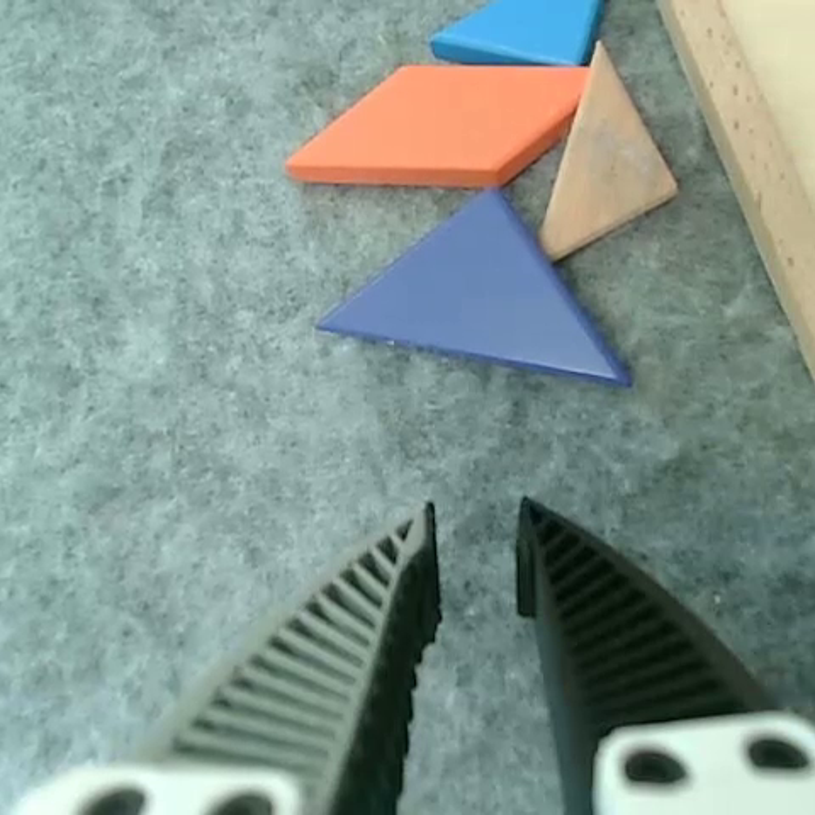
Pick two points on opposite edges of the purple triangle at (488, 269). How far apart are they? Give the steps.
True size ≈ 3.4 cm
Opposite edges: (473, 358), (502, 193)
Size in the image = √((502 − 473)² + (358 − 193)²) = 168 px
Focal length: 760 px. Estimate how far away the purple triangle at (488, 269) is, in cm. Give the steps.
Distance from the camera = focal length × true size / size in the image = 760 × 3.4 / 168 = 15.4 cm
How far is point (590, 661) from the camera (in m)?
0.091
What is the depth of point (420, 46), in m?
0.184
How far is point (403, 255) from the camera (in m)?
0.159
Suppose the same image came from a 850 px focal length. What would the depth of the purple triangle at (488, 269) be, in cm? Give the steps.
Distance from the camera = focal length × true size / size in the image = 850 × 3.4 / 168 = 17.2 cm
